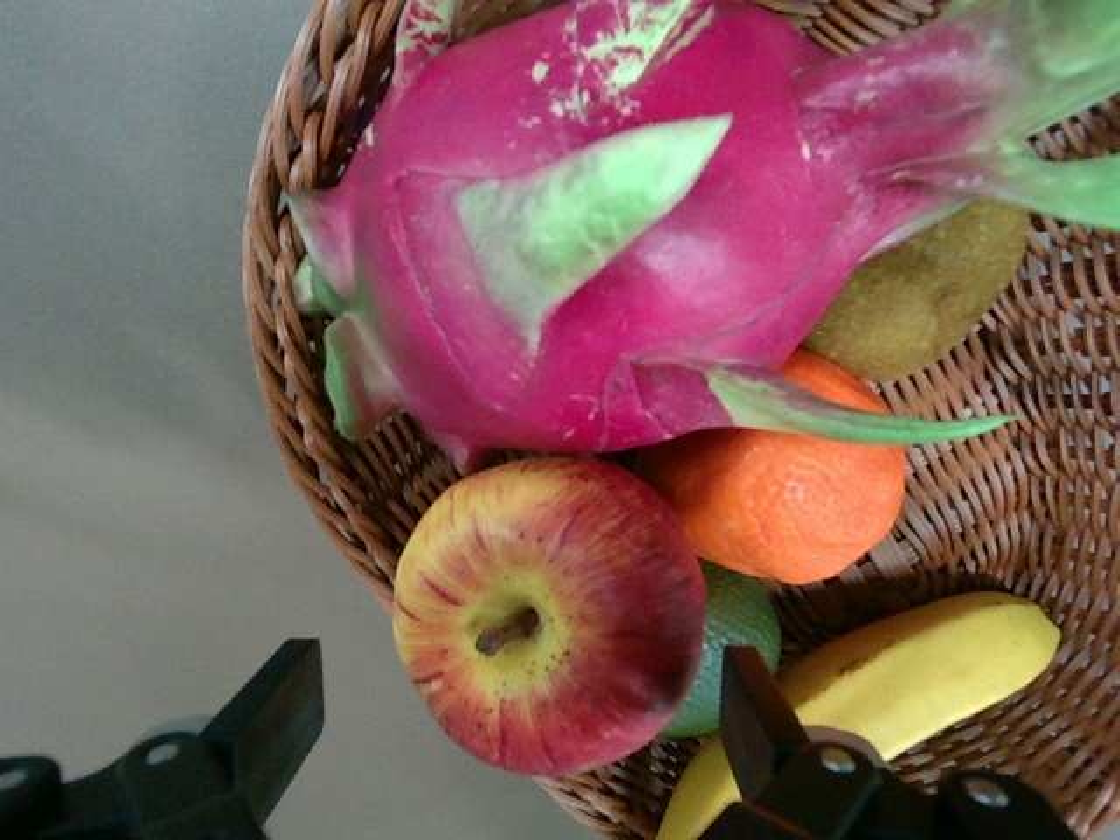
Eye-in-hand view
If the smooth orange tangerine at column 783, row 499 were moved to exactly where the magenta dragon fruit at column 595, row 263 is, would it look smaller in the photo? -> no
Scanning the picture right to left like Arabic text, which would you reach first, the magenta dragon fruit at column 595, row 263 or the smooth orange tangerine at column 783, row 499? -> the smooth orange tangerine
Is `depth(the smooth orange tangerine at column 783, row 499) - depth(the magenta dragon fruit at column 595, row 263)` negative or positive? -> positive
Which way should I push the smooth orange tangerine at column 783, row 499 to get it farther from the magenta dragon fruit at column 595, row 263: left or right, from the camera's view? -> right
